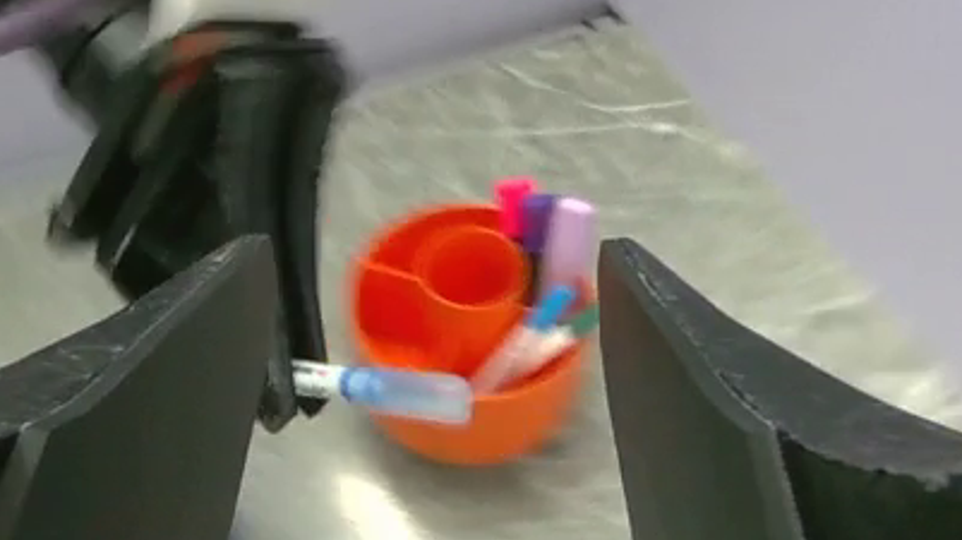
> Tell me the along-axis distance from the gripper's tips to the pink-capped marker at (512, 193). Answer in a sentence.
To be level with the pink-capped marker at (512, 193), the gripper must still advance 0.274 meters.
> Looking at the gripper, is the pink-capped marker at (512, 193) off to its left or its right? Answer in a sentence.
Compared with the jaws, the pink-capped marker at (512, 193) is off to the right.
